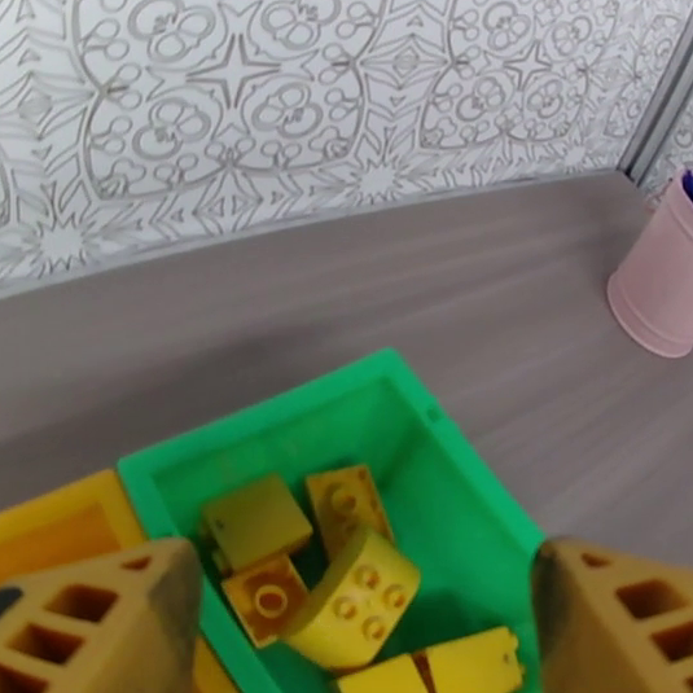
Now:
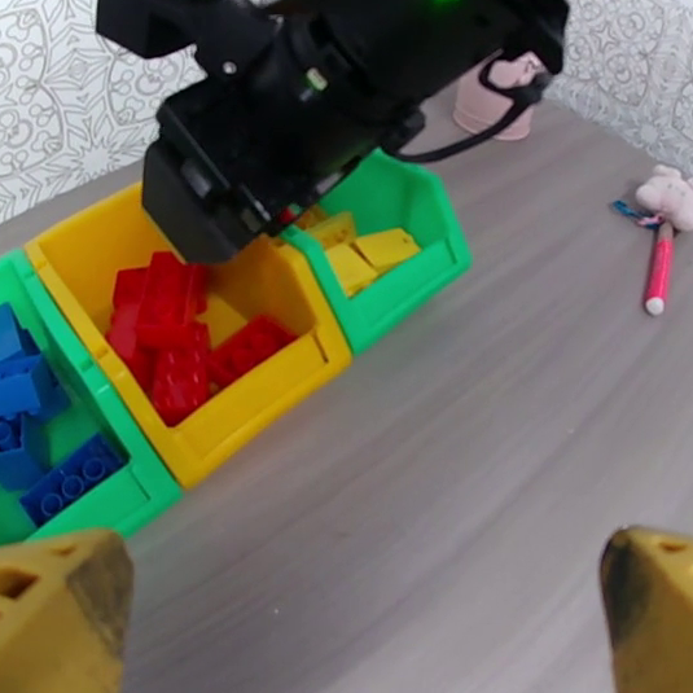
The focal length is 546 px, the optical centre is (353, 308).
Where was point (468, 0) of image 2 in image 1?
moved
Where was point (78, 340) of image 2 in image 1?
out of view
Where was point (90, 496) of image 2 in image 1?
out of view
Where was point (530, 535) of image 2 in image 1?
out of view
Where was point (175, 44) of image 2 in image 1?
moved
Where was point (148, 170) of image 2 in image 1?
moved
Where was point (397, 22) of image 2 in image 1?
moved
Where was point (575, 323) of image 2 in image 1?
out of view
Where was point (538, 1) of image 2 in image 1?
moved
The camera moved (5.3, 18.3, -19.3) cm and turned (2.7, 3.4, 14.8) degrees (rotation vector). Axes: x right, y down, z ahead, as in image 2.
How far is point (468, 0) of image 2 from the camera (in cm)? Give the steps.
Same point in image 1: it moved, so can't triangulate
Estimated depth: about 12.8 cm
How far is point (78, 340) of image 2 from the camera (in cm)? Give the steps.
Same point in image 1: out of view, so can't triangulate
Estimated depth: about 24.0 cm
